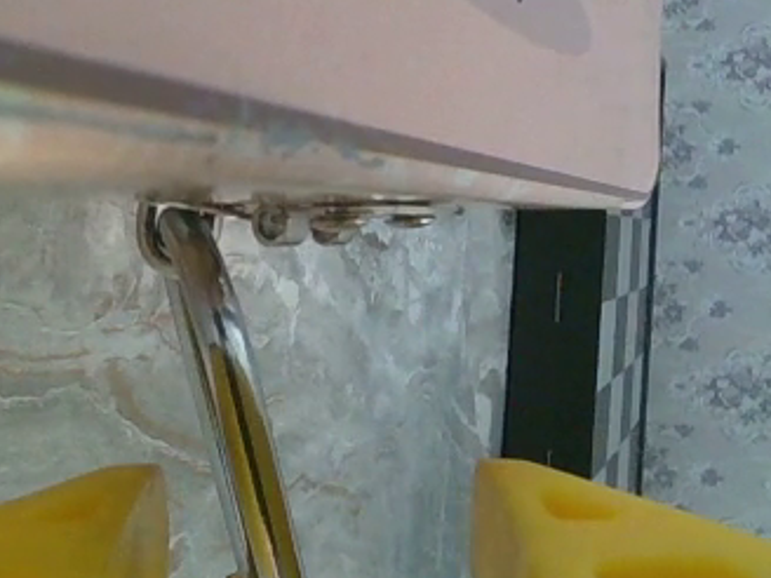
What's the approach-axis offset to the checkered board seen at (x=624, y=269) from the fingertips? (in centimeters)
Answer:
32.6 cm.
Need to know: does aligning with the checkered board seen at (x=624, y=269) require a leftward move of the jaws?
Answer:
No.
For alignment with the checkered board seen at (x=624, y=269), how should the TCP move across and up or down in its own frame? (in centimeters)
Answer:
15.6 cm to the right; 17.4 cm down.
